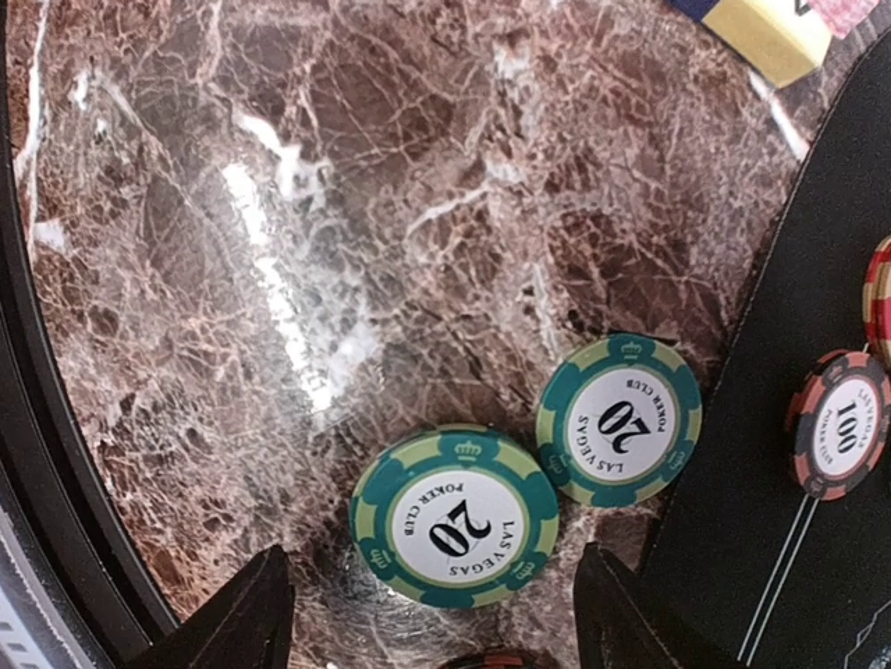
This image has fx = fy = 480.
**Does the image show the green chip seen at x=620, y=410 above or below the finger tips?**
above

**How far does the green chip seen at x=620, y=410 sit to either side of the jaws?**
right: 4.0 cm

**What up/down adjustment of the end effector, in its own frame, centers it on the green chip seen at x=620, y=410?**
up: 3.1 cm

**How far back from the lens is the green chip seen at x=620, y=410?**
approximately 9.7 cm

